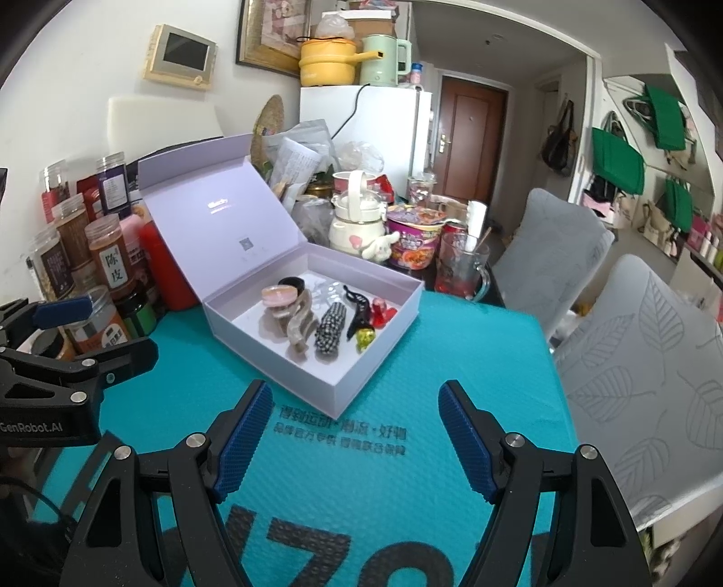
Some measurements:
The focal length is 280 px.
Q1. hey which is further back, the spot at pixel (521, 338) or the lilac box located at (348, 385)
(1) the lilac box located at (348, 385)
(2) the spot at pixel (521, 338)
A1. 2

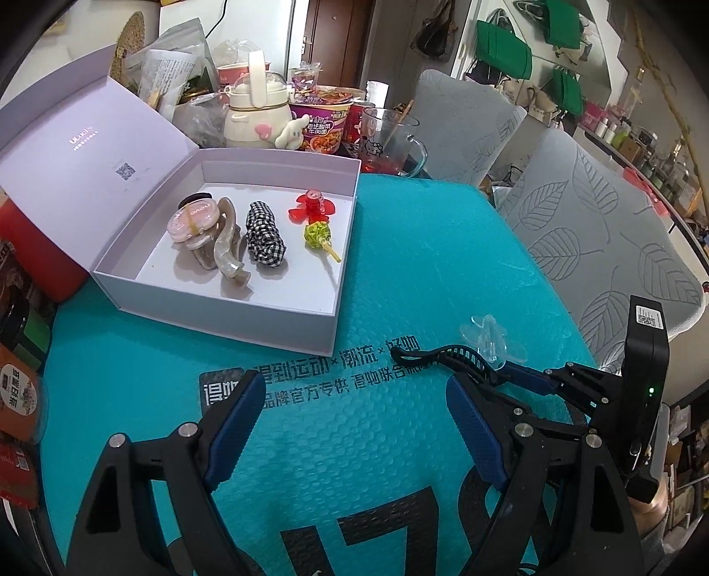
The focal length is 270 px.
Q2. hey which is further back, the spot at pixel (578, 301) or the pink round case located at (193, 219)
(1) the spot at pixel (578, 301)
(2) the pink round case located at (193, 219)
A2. 1

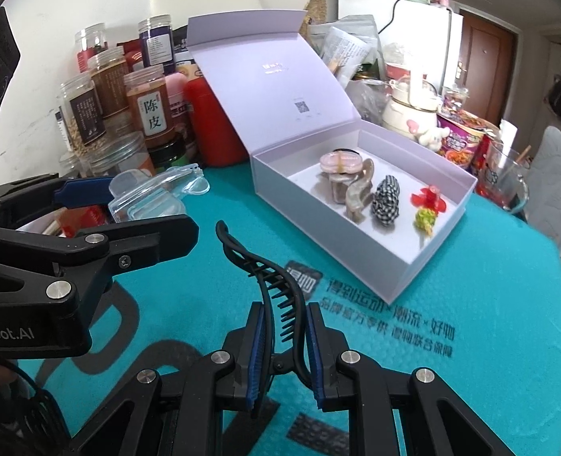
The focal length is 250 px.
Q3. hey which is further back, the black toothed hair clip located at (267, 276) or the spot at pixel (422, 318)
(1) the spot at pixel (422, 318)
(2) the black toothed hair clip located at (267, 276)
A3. 1

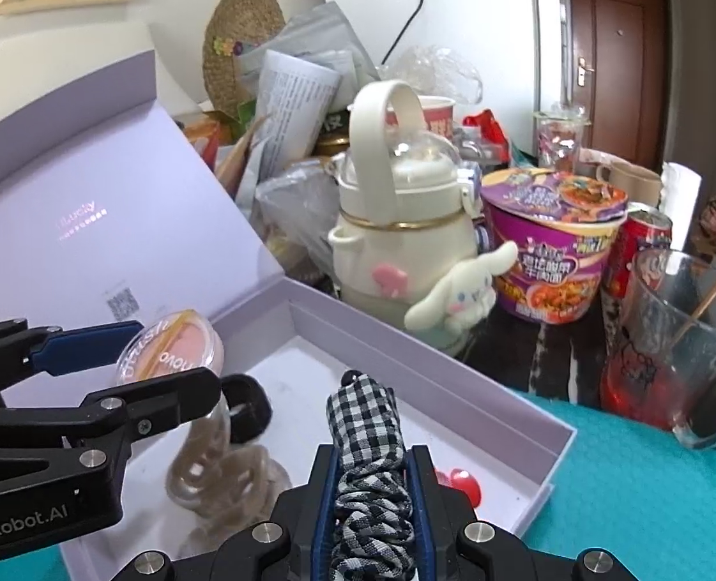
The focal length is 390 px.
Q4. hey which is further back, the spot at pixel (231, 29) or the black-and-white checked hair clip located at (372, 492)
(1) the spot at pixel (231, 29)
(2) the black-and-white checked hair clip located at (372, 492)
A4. 1

